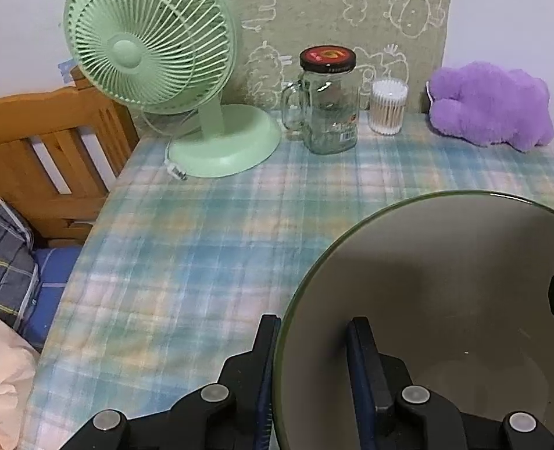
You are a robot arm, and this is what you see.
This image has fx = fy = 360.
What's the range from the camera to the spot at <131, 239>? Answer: 427 mm.
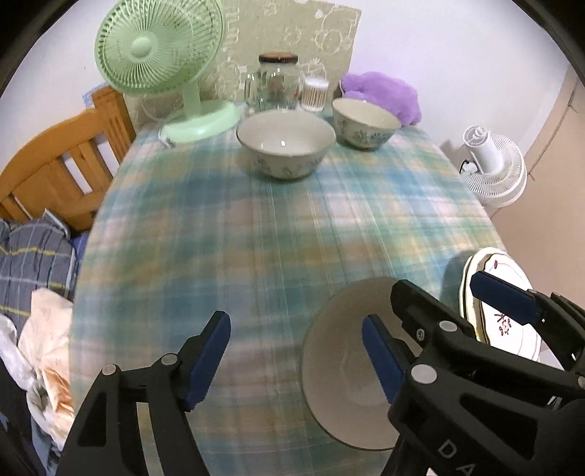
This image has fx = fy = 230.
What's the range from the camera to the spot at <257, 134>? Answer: 275 mm.
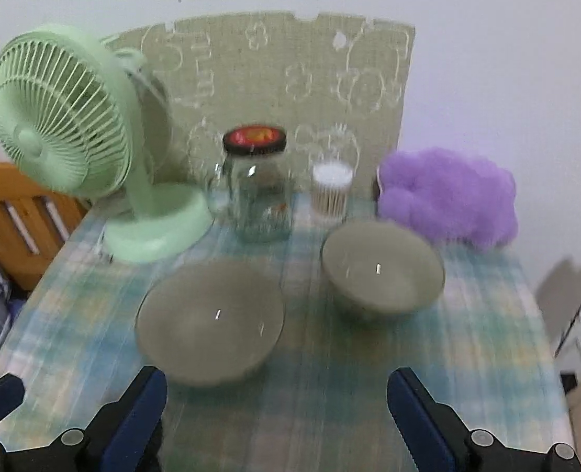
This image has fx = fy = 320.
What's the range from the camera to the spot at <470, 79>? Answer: 362 mm.
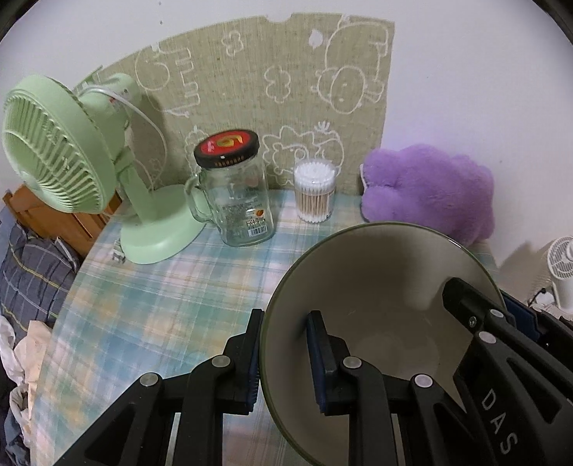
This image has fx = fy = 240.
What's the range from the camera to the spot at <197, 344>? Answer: 232 mm.
